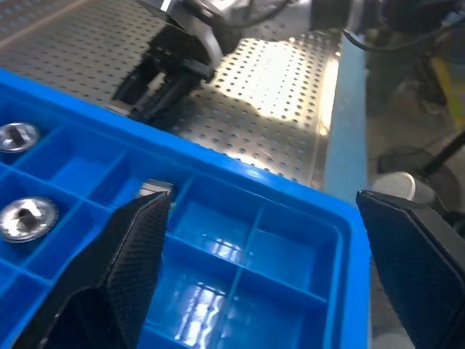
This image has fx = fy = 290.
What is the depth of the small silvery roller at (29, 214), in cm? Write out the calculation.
Actual size ~ 2.9 cm
Edges: (29, 197), (29, 241)
Size in pixels = 241 - 197 = 44 px
Depth = focal length * actual size / size in pixels = 290 * 2.9 / 44 = 19.1 cm
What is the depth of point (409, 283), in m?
0.073
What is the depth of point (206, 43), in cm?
25.4
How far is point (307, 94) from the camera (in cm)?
36.7
